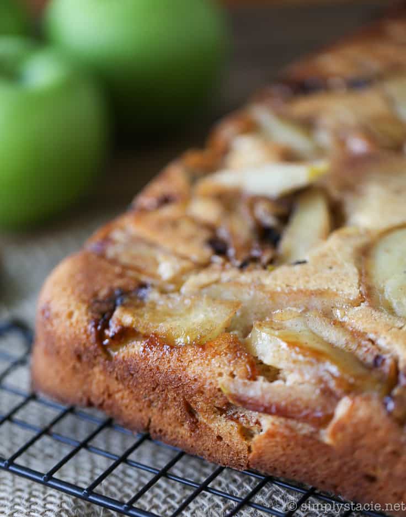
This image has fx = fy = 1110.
Give me the depth of the caramelized apple slice at (309, 355). roughly 32.3 cm
